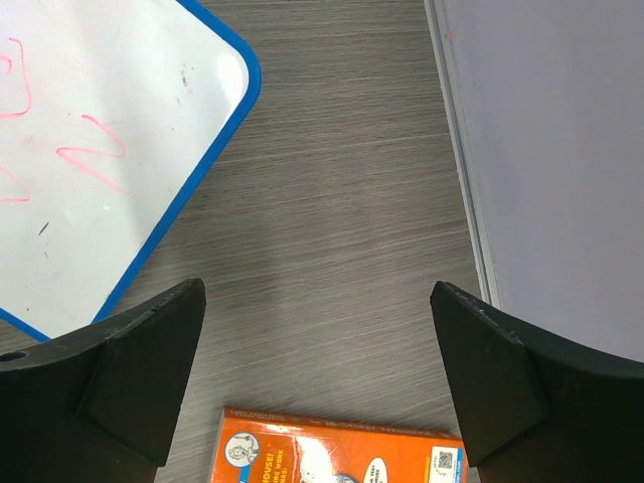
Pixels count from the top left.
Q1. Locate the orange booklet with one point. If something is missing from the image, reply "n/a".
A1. column 342, row 447

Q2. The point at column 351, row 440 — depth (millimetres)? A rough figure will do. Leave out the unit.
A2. 289

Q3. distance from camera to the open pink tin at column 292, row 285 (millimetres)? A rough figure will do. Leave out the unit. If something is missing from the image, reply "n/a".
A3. n/a

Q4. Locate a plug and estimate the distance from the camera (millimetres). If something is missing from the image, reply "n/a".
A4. n/a

